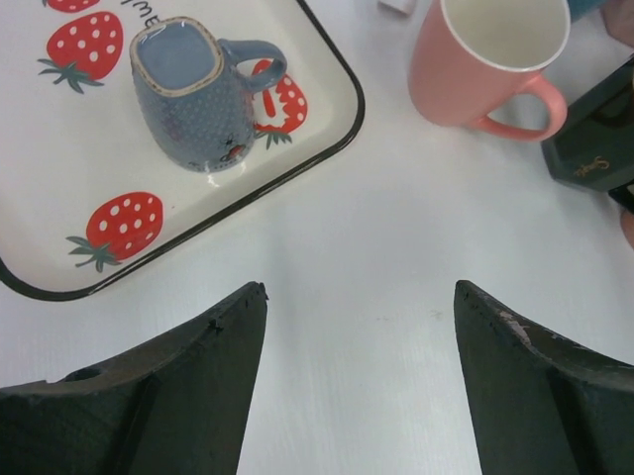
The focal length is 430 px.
Pushing it away from the image centre, which direction does the strawberry tray @ (75, 202) go: left or right?
Answer: Left
Poking the glossy ceramic pink mug @ (489, 42) so it drifts away from the grey-blue mug @ (195, 93): right or left side, as the camera sees it?
Answer: Left
If the arm adds an item to the right end of the row formed by the glossy ceramic pink mug @ (489, 42) and the grey-blue mug @ (195, 93), which one does it go next to, the grey-blue mug @ (195, 93) or the glossy ceramic pink mug @ (489, 42)?
Answer: The glossy ceramic pink mug
If a crop mistakenly cut the part of the strawberry tray @ (75, 202) out of the photo, which half was removed, left or right?
Answer: Left
